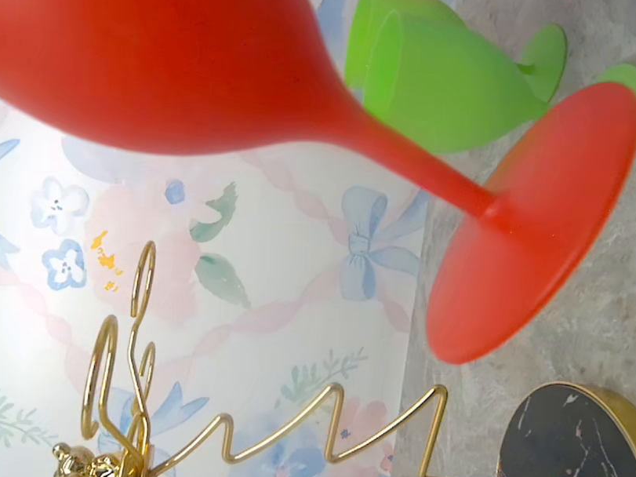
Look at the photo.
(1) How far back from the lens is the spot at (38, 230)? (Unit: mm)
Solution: Its depth is about 653 mm.
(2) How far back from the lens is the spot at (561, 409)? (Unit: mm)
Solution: Its depth is about 360 mm.
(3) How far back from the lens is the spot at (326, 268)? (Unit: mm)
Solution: Its depth is about 711 mm.
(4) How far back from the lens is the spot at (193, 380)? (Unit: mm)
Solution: Its depth is about 684 mm.
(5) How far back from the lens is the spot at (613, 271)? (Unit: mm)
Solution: Its depth is about 365 mm.
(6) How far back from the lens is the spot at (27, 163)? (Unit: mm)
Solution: Its depth is about 650 mm.
